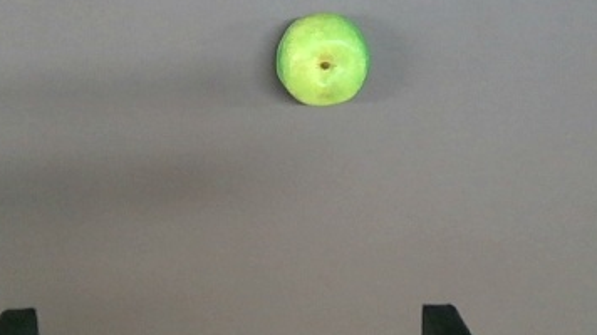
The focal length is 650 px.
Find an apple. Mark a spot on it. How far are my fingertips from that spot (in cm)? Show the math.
Where the fingertips would meet: at (231, 319), depth ≈ 16.4 cm
Apple: at (324, 56), depth ≈ 54.0 cm
Ahead = object depth - fingertip depth = 54.0 - 16.4 = 37.6 cm
Right of the fingertips ≈ 5.2 cm
Down from the fingertips ≈ -8.2 cm
Distance = √(ahead² + right² + down²) = √(37.6² + 5.2² + (-8.2)²) = 38.8 cm
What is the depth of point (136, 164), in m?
0.626
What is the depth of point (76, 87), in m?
0.615
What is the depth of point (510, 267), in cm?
64.0
